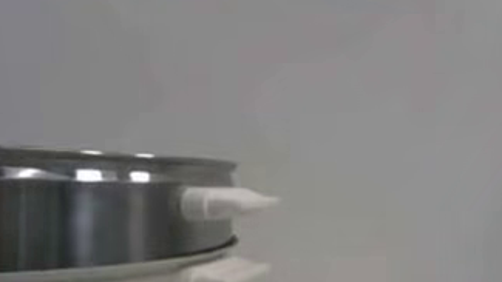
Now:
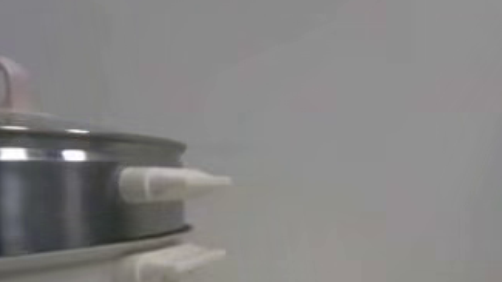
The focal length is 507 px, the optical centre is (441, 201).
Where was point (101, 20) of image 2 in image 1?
[160, 31]
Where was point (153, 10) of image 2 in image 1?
[209, 23]
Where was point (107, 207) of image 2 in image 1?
[168, 224]
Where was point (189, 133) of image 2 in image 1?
[233, 146]
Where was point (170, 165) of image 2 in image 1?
[225, 185]
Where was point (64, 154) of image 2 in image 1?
[131, 176]
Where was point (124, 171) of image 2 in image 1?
[186, 192]
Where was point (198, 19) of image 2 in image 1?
[250, 34]
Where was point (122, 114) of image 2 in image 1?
[173, 120]
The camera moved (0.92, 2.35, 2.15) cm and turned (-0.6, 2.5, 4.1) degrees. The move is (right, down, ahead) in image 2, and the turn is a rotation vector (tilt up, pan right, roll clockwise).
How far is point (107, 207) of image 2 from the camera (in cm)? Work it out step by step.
Same point in image 1: (168, 224)
Lens distortion: small
With the camera's turn undone = (168, 224) rotated by (0.6, -2.5, -4.1) degrees = (141, 240)
Disparity in x = 141 − 107 = 34 px
Pixels from centre = 141 − 441 = -300 px
Depth = (focal length × move right − pixels from centre × move ahead) / disparity = (507 × 0.92 − (-300) × 2.15) / 34 = (466.44 − (-645)) / 34 = 1111.44 / 34 = 32.7 cm
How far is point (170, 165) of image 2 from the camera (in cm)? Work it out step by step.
Same point in image 1: (225, 185)
Lens distortion: small
With the camera's turn undone = (225, 185) rotated by (0.6, -2.5, -4.1) degrees = (198, 196)
Disparity in y = 196 − 165 = 31 px
Pixels from centre = 196 − 201 = -5 px
Depth = (focal length × move down − pixels from centre × move ahead) / disparity = (507 × 2.35 − (-5) × 2.15) / 31 = (1191.45 − (-10.75)) / 31 = 1202.2 / 31 = 38.8 cm
